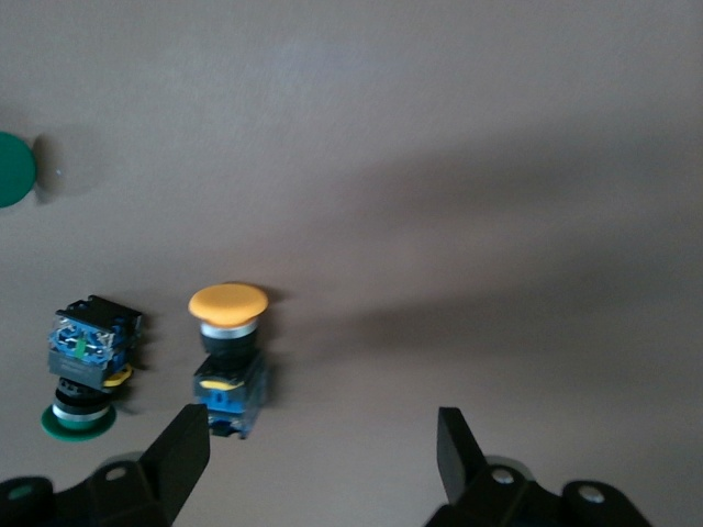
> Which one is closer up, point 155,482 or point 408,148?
point 155,482
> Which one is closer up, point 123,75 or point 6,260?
point 123,75
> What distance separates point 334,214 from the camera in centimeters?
21.9 centimetres
